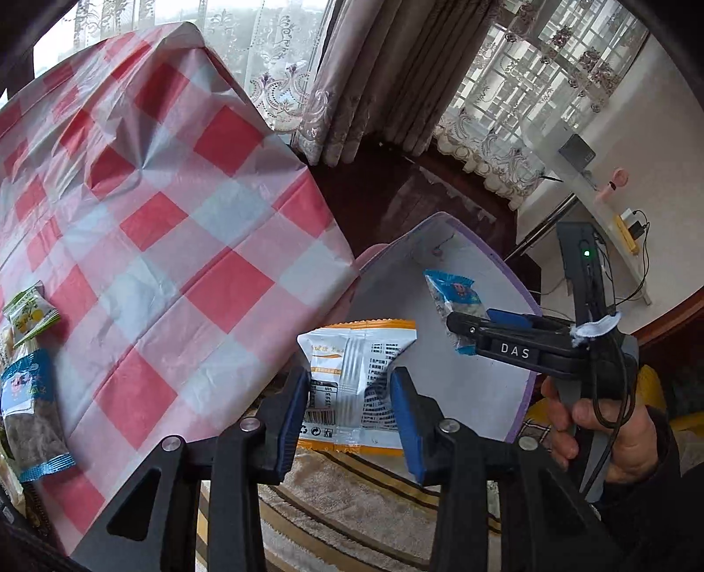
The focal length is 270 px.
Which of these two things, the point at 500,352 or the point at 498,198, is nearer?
the point at 500,352

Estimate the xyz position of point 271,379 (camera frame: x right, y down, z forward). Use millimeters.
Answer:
(-54, 54, 183)

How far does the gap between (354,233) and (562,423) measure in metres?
1.096

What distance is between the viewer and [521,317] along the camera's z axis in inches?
9.10

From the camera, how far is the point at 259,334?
0.186 m

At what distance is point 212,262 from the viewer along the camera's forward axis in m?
0.198

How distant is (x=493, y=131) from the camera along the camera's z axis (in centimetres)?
115.5

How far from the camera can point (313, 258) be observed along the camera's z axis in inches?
8.91

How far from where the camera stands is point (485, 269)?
387 mm

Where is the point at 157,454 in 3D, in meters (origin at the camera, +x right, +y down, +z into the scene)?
(-0.055, 0.044, 0.056)

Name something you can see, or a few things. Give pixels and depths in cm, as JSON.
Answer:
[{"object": "white-and-orange packet", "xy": [352, 383], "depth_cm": 11.6}, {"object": "purple-edged box", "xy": [526, 396], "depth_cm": 28.5}]

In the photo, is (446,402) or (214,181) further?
(446,402)

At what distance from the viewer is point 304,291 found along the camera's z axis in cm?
21.2

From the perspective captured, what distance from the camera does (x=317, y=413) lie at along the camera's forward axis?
115 millimetres

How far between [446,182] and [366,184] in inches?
26.65

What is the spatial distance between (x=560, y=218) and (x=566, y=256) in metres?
0.958

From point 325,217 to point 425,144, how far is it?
1462 mm
